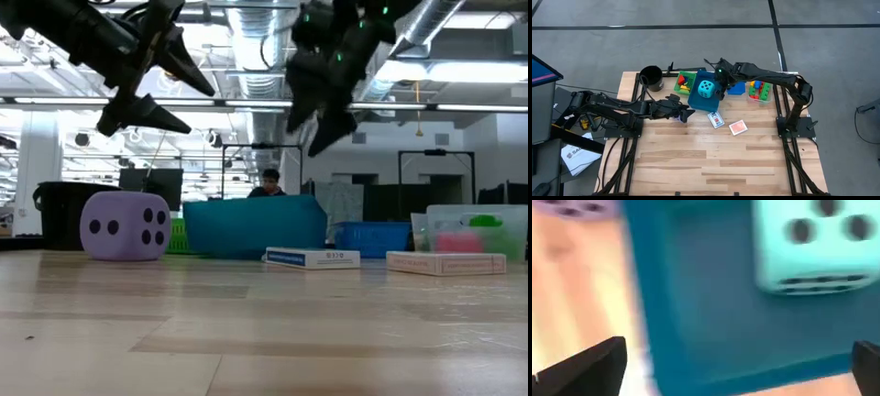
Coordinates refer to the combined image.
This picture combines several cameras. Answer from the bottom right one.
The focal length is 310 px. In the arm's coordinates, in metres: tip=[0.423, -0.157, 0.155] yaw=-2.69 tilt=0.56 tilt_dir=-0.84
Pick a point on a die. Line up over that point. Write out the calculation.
Die: at (824, 221)
Where the gripper would land: (755, 351)
Error right in the picture: about 0.046 m
Error up in the picture: about 0.076 m
Picture right, in the arm's axes = (cos(yaw), sin(yaw)) = (cos(-2.69), sin(-2.69)) = (-0.900, -0.436)
Picture up, in the arm's axes = (-sin(yaw), cos(yaw)) = (0.436, -0.900)
Move = error right * picture right + error up * picture up = 0.046 * (-0.900, -0.436) + 0.076 * (0.436, -0.900) = (-0.008, -0.088) m
Target = tip + move = (0.423, -0.157) + (-0.008, -0.088) = (0.415, -0.245) m
Length of the move = sqrt((-0.008)^2 + (-0.088)^2) = 0.088 m
Lined up before the move (within 0.02 m)? 0.088 >= 0.02, so no
